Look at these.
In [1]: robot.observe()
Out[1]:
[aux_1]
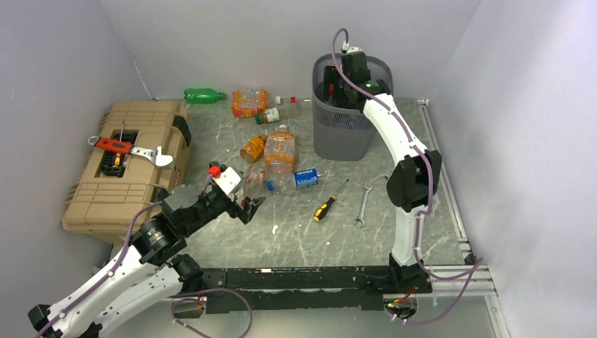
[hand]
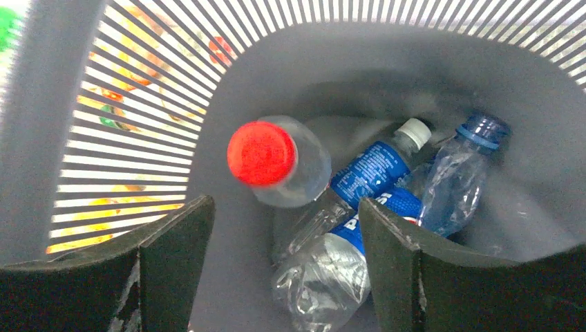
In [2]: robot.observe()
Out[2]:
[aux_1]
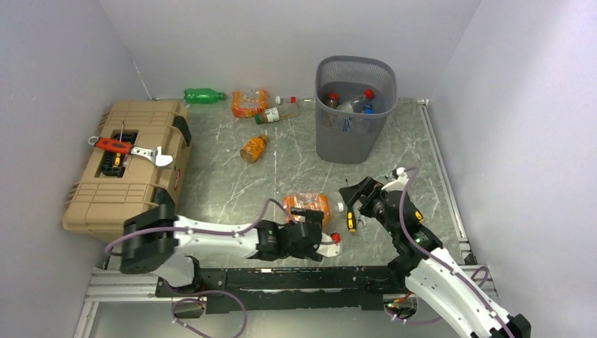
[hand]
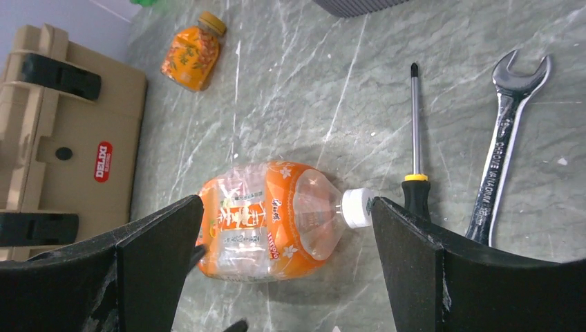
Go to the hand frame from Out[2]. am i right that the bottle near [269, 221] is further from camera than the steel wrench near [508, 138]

Yes.

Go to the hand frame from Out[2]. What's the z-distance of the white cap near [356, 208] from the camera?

~22.4 centimetres.

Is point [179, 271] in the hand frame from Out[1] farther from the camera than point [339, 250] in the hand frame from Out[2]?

No.

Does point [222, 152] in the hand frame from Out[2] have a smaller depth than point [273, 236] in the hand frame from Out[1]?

No.

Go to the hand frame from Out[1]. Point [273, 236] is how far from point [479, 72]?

~24.7 centimetres.

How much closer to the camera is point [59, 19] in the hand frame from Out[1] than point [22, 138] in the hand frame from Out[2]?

38.4 centimetres.

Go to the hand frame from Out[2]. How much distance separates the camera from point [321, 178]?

~26.5 centimetres.

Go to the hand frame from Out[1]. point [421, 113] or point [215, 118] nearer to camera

Point [215, 118].

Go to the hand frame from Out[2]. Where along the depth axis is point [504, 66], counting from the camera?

~21.1 centimetres.

